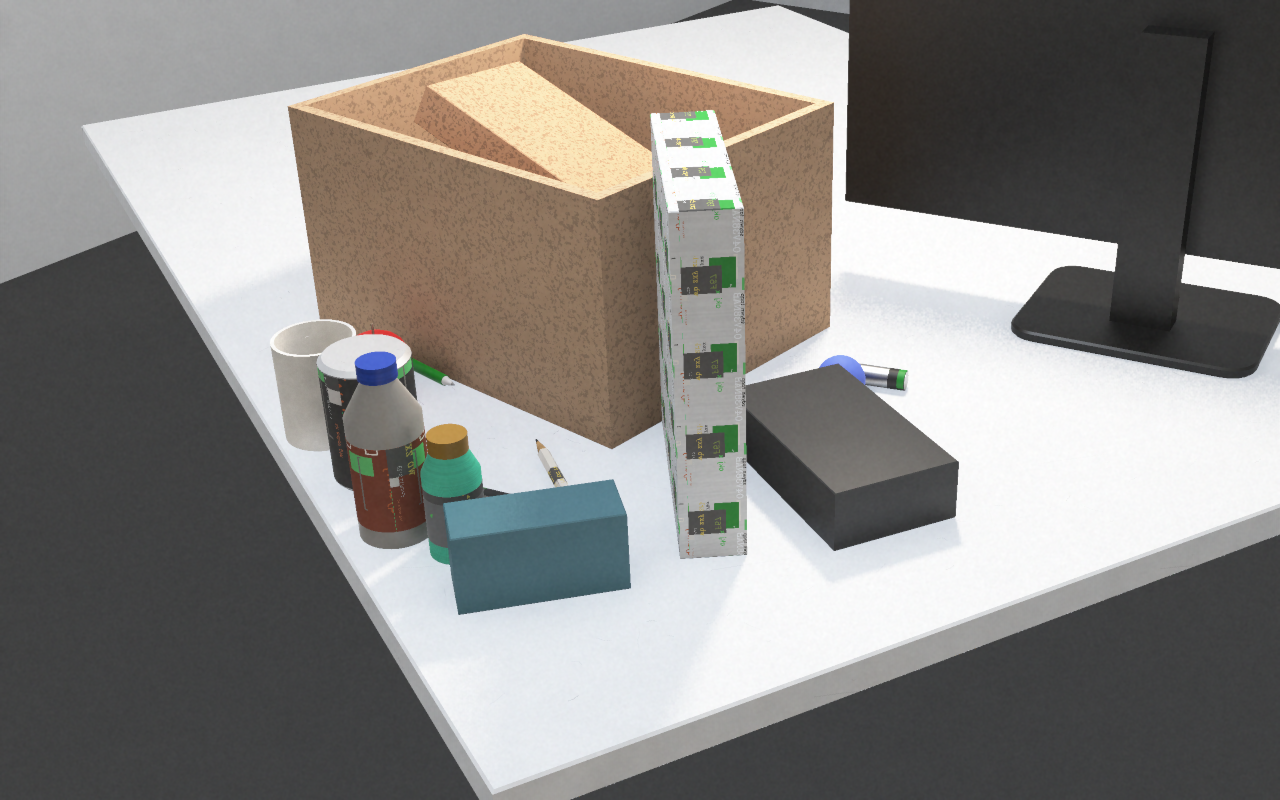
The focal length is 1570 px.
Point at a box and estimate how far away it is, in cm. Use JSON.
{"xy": [701, 331], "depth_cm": 106.6}
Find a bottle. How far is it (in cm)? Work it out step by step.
Location: (386, 455)
Edges: (373, 352), (401, 547)
Apparent size = √((401 - 373)² + (547 - 352)²) = 197 px
True size ≈ 15.1 cm
Distance from the camera = focal length · true size / apparent size = 1570 · 15.1 / 197 = 120.3 cm
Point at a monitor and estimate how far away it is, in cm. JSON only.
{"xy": [1087, 154], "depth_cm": 142.3}
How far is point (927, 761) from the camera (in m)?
1.940
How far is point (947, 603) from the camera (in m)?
1.091
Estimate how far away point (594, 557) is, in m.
1.103
